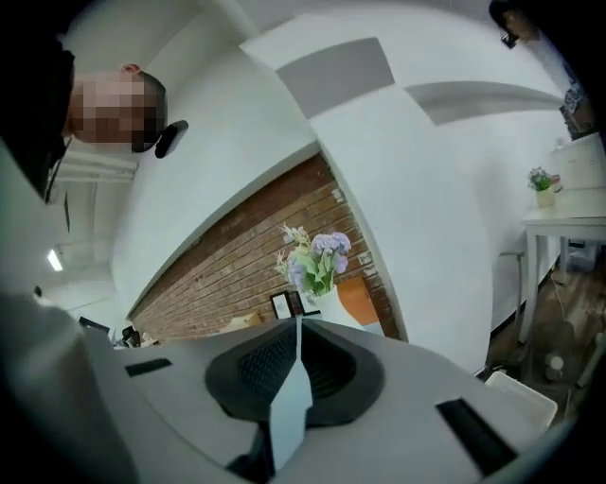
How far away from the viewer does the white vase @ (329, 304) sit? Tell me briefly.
Roughly 282 millimetres.
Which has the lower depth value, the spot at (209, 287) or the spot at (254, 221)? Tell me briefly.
I'd say the spot at (254, 221).
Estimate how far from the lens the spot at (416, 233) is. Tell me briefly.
385 millimetres from the camera.
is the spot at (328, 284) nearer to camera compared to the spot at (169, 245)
Yes.
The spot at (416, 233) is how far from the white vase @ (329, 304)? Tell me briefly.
I get 364 millimetres.
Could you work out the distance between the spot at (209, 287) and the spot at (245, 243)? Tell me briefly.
Just about 488 millimetres.
